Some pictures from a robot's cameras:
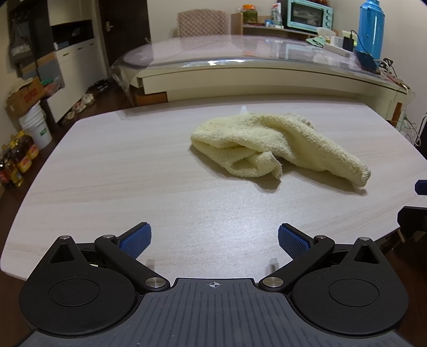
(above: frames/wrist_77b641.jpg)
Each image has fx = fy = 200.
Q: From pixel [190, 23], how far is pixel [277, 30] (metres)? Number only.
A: 0.73
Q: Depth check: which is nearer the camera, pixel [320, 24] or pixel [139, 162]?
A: pixel [139, 162]
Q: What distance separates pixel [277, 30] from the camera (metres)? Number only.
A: 1.31
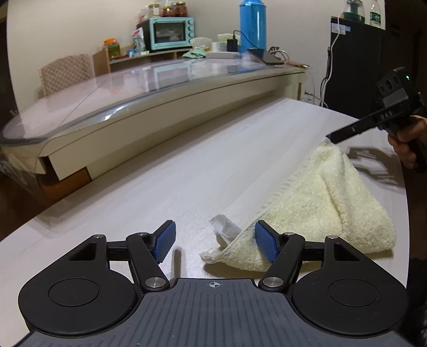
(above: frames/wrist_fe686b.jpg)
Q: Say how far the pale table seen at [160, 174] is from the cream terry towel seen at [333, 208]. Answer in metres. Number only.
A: 0.21
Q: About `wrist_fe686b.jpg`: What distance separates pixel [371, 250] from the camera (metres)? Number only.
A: 0.13
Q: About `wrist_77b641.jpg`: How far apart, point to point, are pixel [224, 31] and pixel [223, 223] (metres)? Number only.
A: 1.68
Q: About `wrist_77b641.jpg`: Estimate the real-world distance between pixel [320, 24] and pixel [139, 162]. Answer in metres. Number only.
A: 1.87
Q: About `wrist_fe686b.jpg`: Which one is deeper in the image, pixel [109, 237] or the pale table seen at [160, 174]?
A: pale table seen at [160, 174]
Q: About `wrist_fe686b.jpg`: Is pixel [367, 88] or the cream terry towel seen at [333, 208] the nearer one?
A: cream terry towel seen at [333, 208]
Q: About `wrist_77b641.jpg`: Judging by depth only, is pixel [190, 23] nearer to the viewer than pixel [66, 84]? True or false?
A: true
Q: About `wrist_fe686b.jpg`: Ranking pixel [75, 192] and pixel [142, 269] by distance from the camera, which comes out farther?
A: pixel [75, 192]
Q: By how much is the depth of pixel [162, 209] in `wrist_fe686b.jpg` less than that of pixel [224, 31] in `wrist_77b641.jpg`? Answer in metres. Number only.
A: 1.12
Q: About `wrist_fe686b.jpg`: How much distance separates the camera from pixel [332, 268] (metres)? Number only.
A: 0.06
